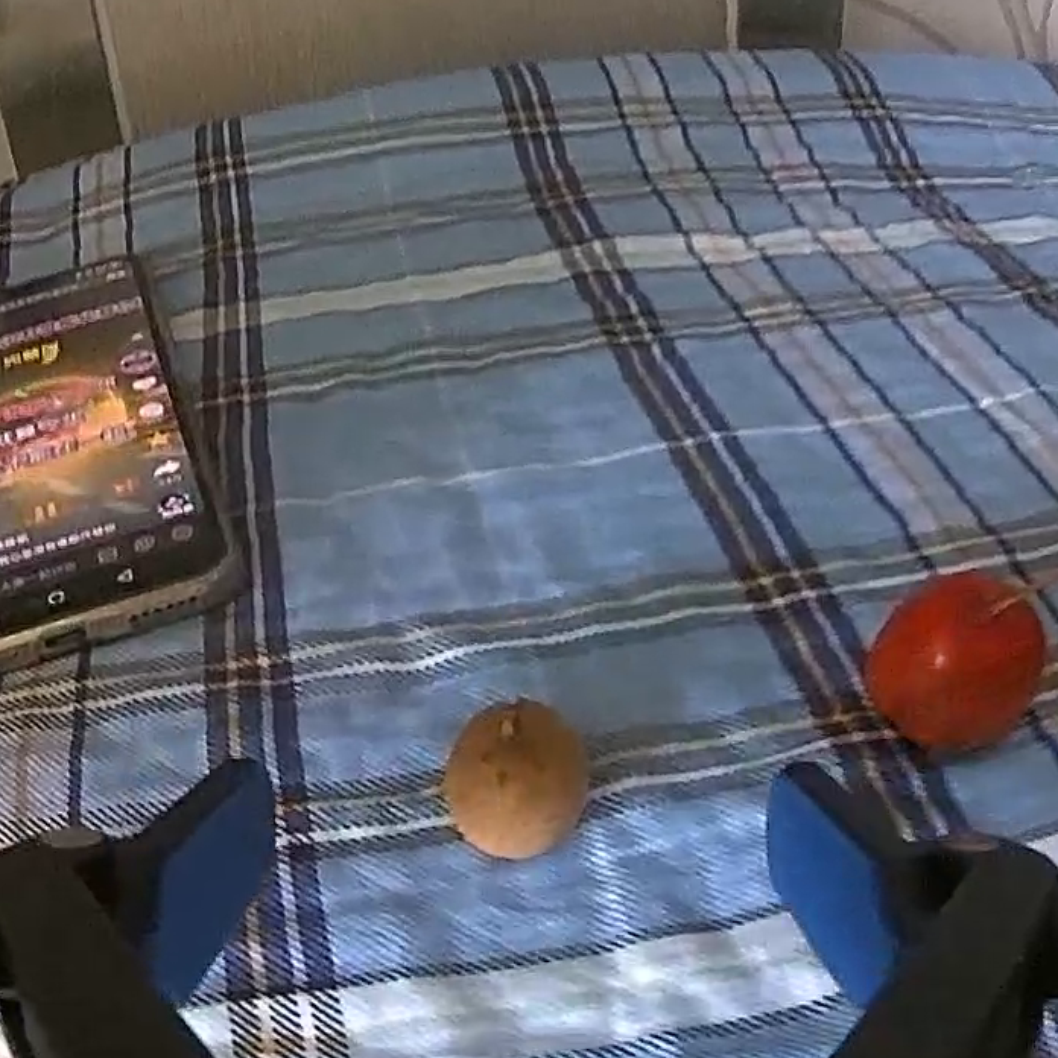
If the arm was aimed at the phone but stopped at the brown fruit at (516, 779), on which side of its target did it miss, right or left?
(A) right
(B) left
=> A
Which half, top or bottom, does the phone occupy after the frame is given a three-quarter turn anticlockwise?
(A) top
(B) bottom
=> A
